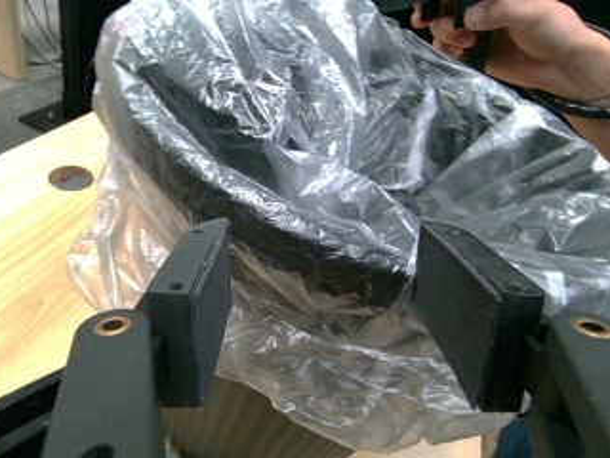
Tell me how far into the scene point (6, 96) sits, measured from the camera. In millimetres, please.
1620
Is point (511, 60) out past 230 mm from the camera? Yes or no?
Yes.
Quick check: how far is point (6, 96) from point (6, 220)? In millimetres, please.
1610
From this vantage point, how far off is point (195, 363)? In millimetres, please.
71
How much distance separates the camera from point (14, 214)? In millimetres, please.
413
Find the distance between point (8, 121) and the camera. In millimetres, please.
1506
How far is point (511, 60) from point (46, 239)? In millimetres, please.
469
